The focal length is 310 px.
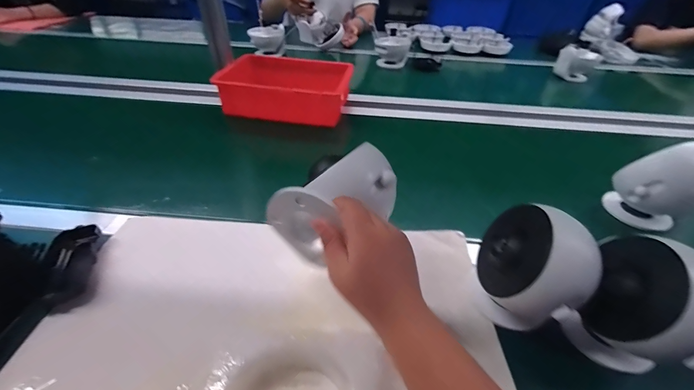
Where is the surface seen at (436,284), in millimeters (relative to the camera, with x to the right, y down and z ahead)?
(118, 117, 409)

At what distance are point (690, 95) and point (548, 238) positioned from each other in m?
1.624

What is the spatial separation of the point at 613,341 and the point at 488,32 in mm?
1377

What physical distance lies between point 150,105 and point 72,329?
66.3 centimetres

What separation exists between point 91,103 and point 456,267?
96.6cm

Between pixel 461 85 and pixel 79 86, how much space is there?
4.074ft

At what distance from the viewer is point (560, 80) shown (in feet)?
3.327

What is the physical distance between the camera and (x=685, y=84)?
126.2 centimetres

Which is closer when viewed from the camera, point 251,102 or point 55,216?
point 55,216

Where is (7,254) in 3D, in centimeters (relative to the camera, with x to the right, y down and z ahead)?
(-40.0, 7.0, 36.6)

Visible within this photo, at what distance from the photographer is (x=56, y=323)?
335 mm

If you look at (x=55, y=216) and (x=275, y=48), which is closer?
(x=55, y=216)

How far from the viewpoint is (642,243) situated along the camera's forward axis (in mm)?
299

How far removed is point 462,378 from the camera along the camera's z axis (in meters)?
0.245

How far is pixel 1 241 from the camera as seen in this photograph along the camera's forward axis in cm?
37.7

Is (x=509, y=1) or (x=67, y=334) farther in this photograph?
(x=509, y=1)

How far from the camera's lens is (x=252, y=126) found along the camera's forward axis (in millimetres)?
746

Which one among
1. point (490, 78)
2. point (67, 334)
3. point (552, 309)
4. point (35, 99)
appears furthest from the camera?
point (490, 78)

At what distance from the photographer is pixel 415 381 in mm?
252

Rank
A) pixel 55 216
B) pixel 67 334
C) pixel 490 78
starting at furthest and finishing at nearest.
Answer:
pixel 490 78 > pixel 55 216 > pixel 67 334

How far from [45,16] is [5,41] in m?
0.181

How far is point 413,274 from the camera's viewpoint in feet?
0.882

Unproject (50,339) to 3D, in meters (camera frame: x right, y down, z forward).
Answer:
(-0.314, 0.153, 0.329)
